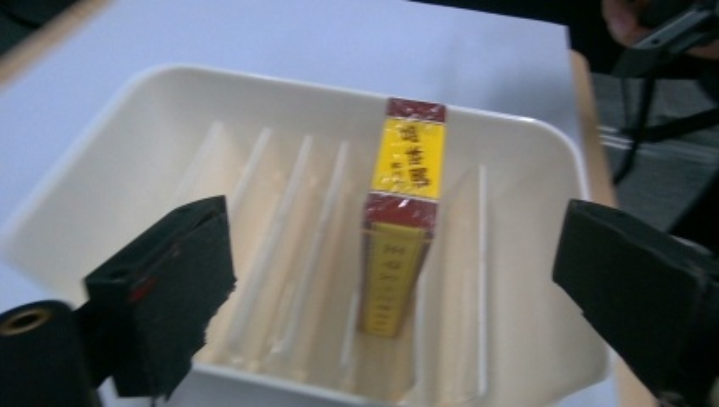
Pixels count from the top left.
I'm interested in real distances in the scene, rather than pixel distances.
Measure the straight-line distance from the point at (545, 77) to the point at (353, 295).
about 30.4 cm
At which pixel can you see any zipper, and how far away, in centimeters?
not in the image
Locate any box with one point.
(406, 229)
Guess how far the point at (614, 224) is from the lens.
about 7.8 cm
